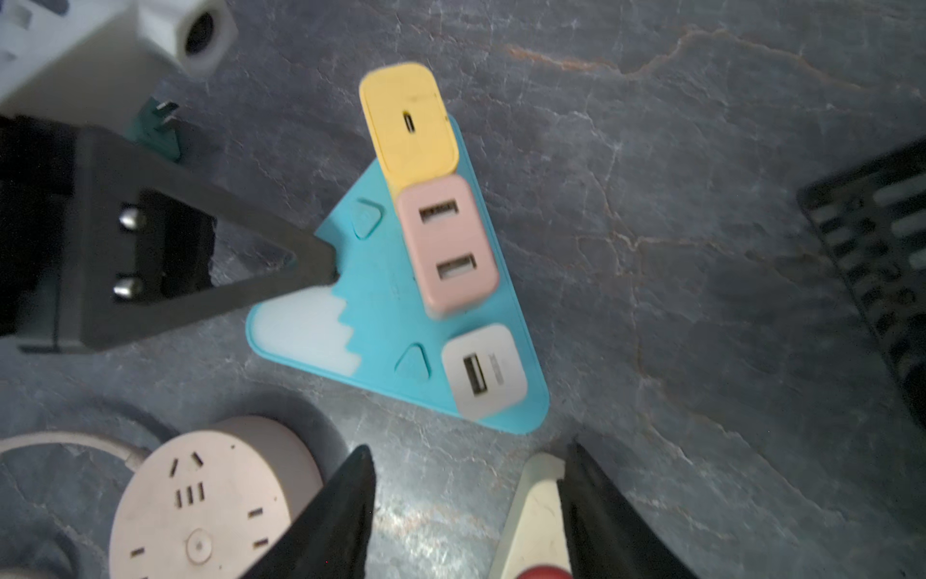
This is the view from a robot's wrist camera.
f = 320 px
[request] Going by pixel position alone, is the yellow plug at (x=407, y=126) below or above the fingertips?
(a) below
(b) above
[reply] b
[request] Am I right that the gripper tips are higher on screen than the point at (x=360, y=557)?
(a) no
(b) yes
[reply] b
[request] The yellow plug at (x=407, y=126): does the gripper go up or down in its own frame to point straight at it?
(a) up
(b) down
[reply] a
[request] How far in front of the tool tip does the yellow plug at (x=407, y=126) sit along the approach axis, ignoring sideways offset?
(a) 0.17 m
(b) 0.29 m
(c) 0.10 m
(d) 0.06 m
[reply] d
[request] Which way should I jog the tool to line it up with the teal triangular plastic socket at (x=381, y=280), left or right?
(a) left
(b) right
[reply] a
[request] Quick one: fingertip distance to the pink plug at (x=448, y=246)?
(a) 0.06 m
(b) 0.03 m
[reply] a
